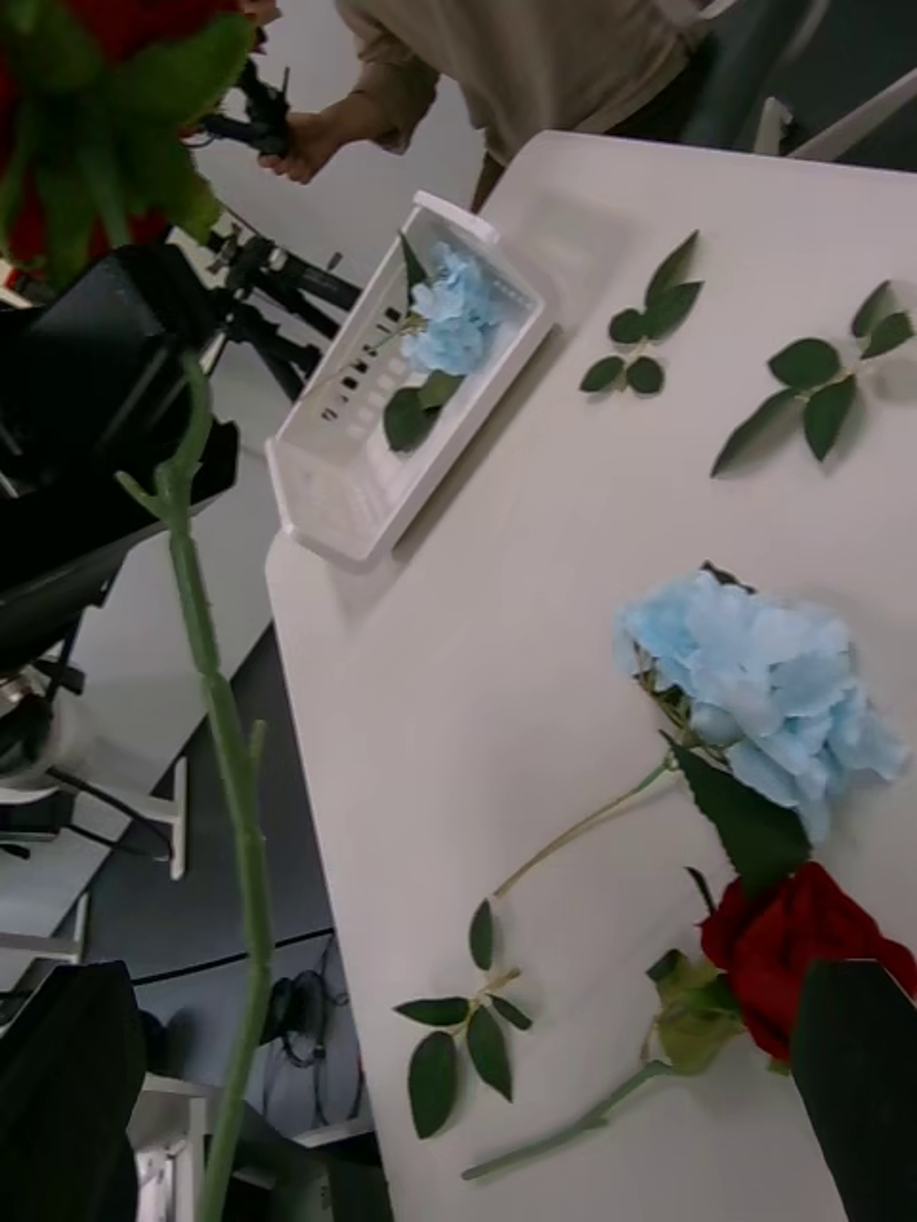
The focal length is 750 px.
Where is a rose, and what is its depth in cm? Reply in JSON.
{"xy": [768, 951], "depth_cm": 31.8}
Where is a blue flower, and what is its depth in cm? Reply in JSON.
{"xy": [788, 701], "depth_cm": 35.6}
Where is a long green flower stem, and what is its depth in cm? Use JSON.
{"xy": [593, 1117], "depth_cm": 41.6}
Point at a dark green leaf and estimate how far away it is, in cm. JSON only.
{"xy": [434, 1066], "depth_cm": 50.8}
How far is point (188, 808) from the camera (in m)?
3.152
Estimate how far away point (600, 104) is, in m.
1.161
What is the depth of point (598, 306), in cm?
71.3
